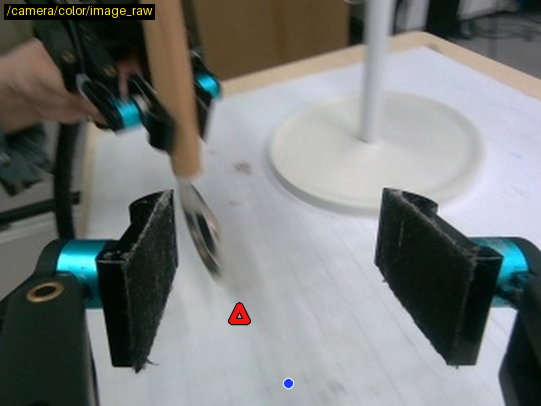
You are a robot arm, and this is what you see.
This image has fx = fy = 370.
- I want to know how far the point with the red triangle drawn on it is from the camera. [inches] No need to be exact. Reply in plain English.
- In this image, the depth of the point with the red triangle drawn on it is roughly 11 in.
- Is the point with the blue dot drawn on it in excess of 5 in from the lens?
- Yes
